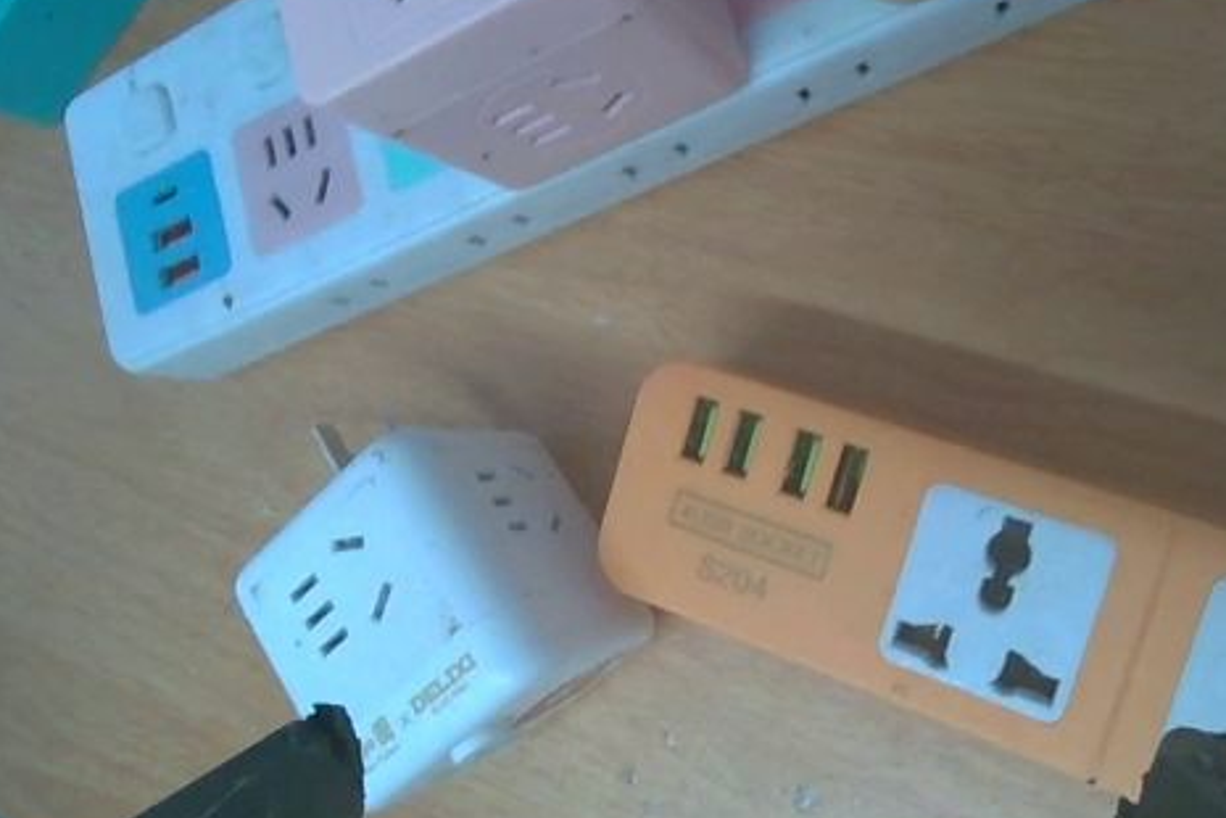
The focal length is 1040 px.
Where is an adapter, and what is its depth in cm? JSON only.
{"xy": [1061, 621], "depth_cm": 17.7}
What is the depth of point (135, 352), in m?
0.262
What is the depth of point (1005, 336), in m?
0.211
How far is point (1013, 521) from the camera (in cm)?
18.0
